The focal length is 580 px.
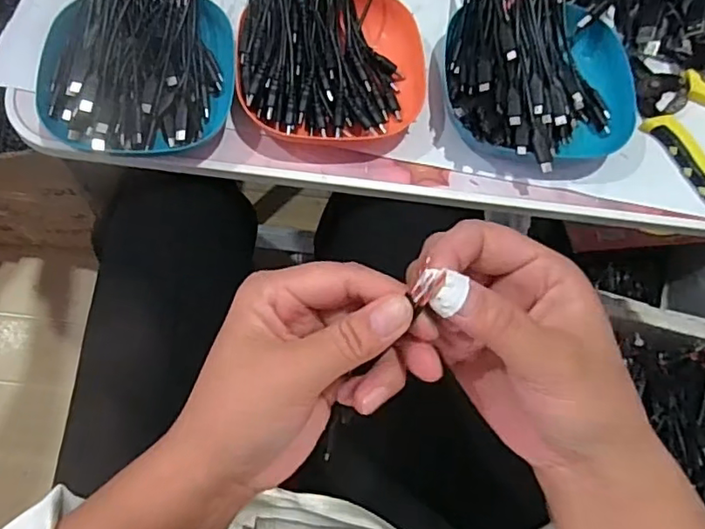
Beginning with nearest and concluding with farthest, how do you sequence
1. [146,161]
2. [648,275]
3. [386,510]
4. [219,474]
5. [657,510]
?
[219,474]
[657,510]
[146,161]
[386,510]
[648,275]

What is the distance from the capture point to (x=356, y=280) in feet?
0.845

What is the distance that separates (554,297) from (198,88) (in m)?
0.282

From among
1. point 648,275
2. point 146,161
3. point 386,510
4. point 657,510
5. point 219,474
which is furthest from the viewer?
point 648,275

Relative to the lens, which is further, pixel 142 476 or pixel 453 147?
pixel 453 147

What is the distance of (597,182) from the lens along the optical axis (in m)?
0.450

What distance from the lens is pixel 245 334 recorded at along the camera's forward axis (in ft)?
0.832

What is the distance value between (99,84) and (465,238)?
0.278 m

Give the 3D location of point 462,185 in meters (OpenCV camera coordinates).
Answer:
(0.078, -0.059, 0.432)

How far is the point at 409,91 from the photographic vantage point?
1.416 feet

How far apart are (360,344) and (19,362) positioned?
0.798 m

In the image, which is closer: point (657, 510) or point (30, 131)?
point (657, 510)

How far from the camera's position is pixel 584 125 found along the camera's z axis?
0.461 metres

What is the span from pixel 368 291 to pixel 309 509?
8.96 inches

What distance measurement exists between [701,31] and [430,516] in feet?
1.386

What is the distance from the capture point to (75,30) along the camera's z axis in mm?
389

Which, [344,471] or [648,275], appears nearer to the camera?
[344,471]

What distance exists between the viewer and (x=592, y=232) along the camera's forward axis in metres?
0.850

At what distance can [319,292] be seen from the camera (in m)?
0.258

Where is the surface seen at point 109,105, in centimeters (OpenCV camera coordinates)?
(-17.0, -11.1, 37.7)

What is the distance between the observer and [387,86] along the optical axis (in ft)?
1.423

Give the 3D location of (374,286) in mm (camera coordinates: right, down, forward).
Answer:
(8, 9, 256)

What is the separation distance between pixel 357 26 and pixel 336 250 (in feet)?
0.587
